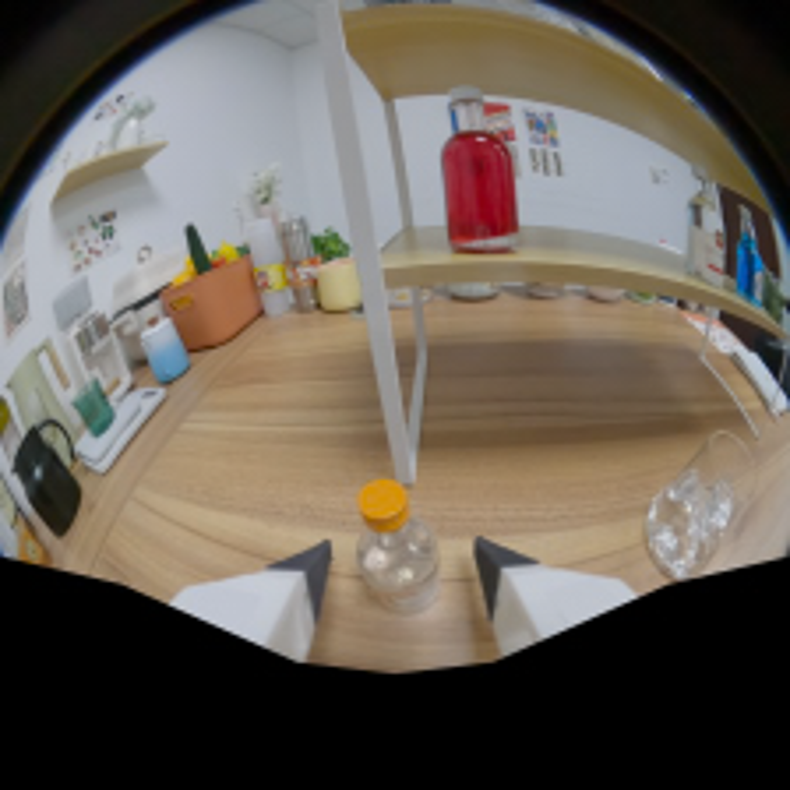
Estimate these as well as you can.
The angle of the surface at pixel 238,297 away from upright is 7 degrees.
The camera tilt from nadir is 55 degrees.
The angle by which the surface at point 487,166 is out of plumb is 5 degrees.
